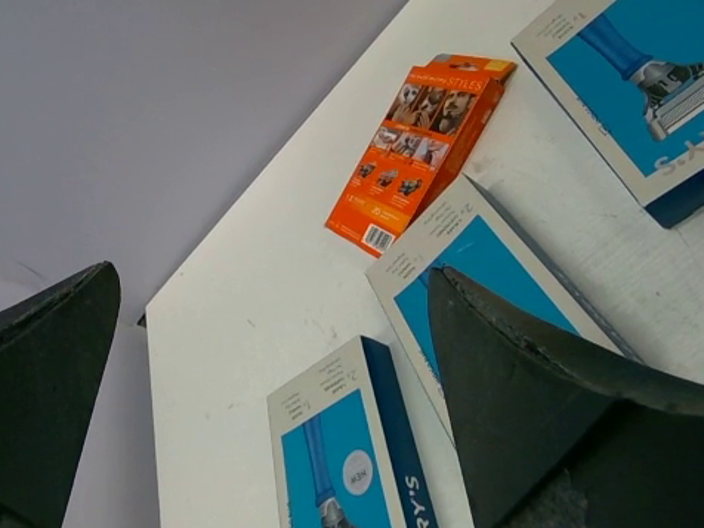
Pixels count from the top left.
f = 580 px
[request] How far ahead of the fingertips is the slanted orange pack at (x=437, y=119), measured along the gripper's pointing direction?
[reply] 11.4 inches
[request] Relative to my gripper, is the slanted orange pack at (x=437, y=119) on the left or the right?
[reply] right
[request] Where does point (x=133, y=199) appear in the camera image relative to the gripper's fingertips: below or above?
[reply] above
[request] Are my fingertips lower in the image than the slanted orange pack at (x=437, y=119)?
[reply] yes
